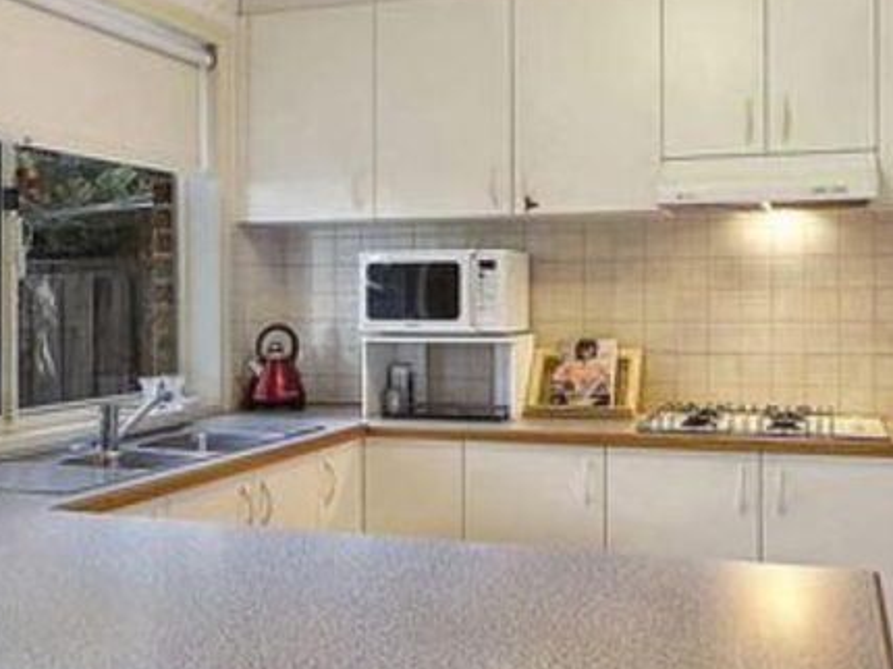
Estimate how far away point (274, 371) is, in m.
3.75
